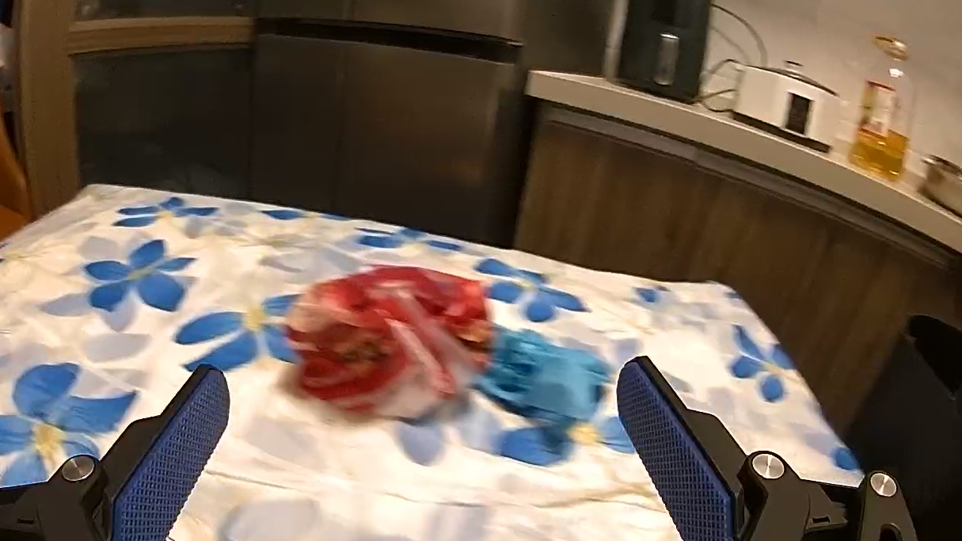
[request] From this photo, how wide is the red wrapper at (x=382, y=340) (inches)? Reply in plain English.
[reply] To fit around the red wrapper at (x=382, y=340), the fingers should spread 4.0 in.
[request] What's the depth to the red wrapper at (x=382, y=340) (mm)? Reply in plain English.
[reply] The red wrapper at (x=382, y=340) lies at roughly 226 mm from the camera.
